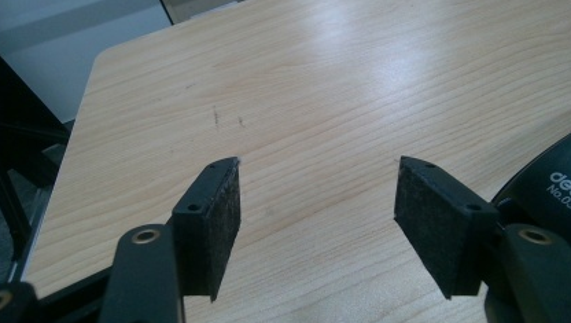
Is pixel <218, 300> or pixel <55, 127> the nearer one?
pixel <218, 300>
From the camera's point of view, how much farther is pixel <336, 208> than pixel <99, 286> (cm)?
11.3 cm
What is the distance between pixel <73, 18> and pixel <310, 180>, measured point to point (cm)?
135.1 cm
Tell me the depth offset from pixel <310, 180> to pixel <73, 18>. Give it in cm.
91.9 cm
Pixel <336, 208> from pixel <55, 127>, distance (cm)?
134.5 cm
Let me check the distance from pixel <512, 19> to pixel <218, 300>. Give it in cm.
34.6 cm
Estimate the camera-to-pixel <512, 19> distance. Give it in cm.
27.8 cm
